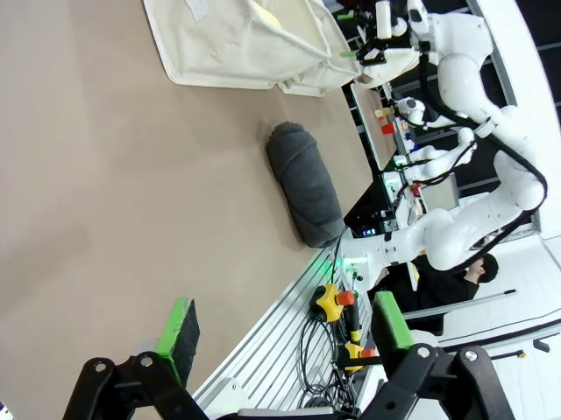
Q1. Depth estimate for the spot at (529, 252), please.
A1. about 138.1 inches

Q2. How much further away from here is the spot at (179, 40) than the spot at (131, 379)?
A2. about 9.5 inches

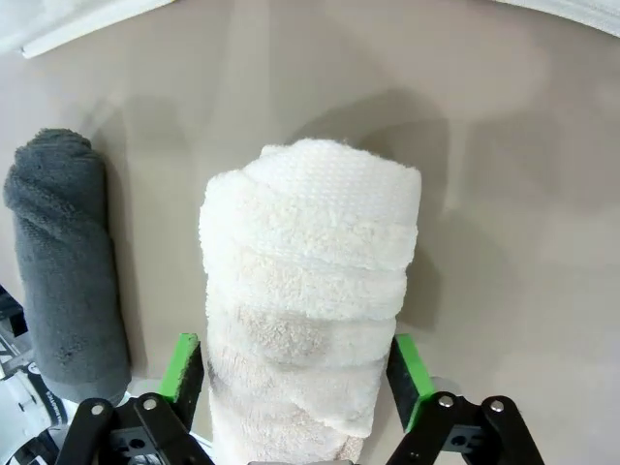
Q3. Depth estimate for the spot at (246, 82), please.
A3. about 6.3 inches

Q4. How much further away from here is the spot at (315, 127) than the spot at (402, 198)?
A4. about 1.9 inches

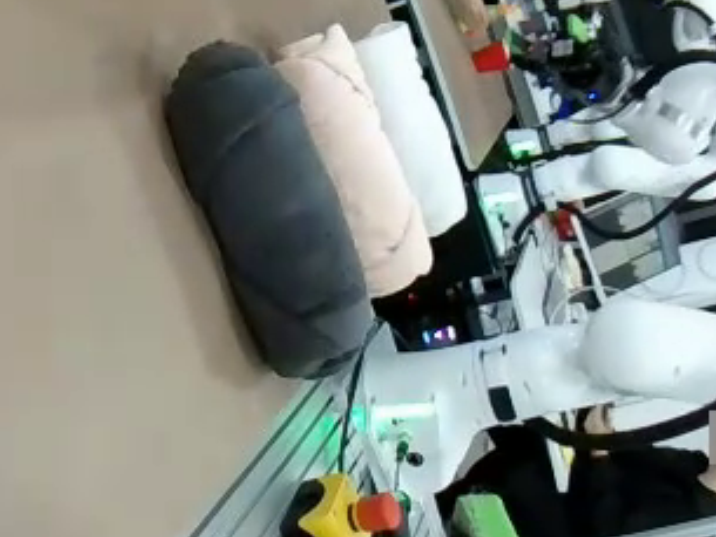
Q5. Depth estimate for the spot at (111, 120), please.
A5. about 17.4 inches

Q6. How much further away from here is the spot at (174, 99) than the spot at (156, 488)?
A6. about 3.5 inches

